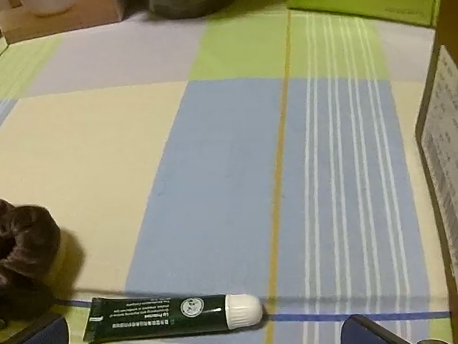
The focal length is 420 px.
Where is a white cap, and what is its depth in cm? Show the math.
Position in the image: (241, 308)
Endpoints: (226, 312), (262, 309)
Size in the image = sqrt((262 - 226)**2 + (312 - 309)**2) = 36 px
Physical size ~ 1.6 cm
Depth = focal length * physical size / size in the image = 420 * 1.6 / 36 = 18.7 cm
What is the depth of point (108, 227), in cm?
22.6
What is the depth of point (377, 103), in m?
0.254
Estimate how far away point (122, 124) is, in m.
0.275
